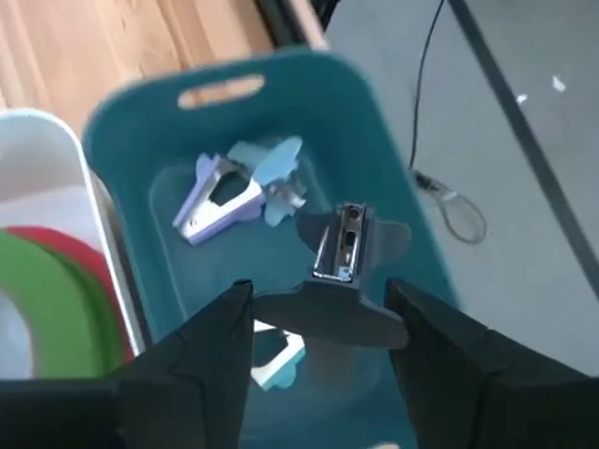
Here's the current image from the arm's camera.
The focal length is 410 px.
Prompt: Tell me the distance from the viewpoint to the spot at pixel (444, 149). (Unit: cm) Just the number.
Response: 126.5

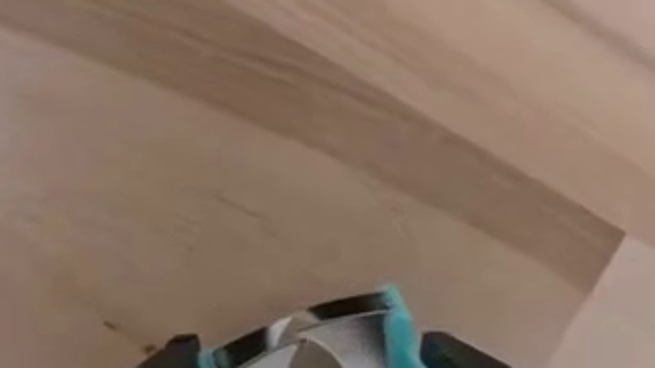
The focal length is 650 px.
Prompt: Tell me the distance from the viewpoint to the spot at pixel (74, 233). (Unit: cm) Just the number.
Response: 10.1

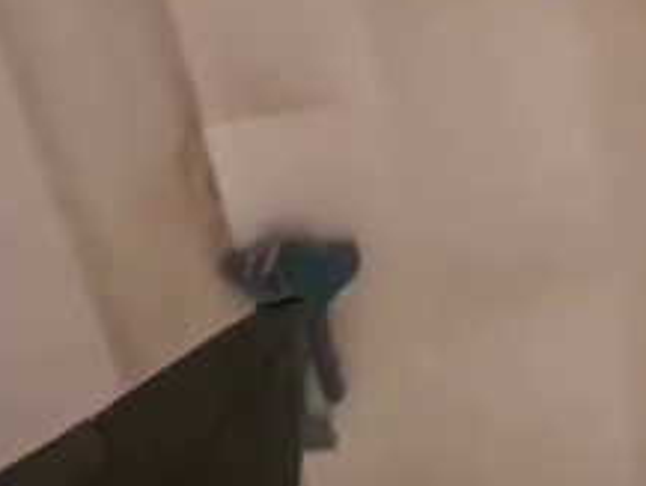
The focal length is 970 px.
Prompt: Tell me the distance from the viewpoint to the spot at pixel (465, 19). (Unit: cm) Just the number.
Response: 20.6

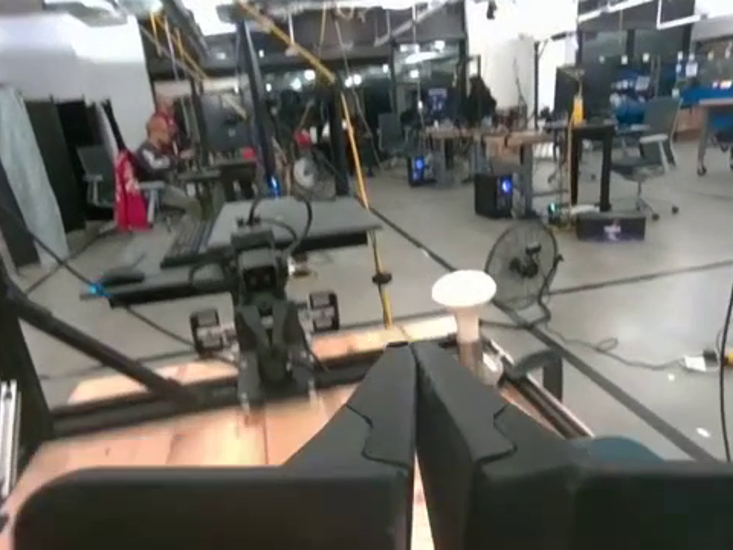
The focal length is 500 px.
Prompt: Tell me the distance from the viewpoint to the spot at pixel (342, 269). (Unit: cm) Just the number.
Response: 393.1

